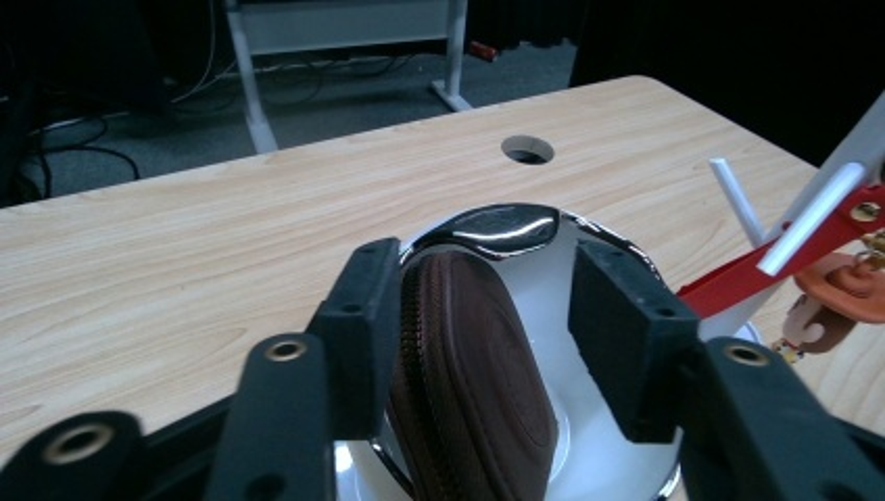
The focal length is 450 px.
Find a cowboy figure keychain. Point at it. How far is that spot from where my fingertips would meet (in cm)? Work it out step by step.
Where the fingertips would meet: pixel (481, 280), depth: about 11.4 cm
Cowboy figure keychain: pixel (840, 282), depth: about 19.0 cm
Ahead = object depth - fingertip depth = 19.0 - 11.4 = 7.6 cm
Right of the fingertips: about 15.8 cm
Down from the fingertips: about 0.6 cm
Total distance = sqrt(ahead^2 + right^2 + down^2) = sqrt(7.6^2 + 15.8^2 + 0.6^2) = 17.5 cm
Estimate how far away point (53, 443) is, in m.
0.052
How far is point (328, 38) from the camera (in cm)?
155.3
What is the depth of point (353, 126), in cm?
168.9
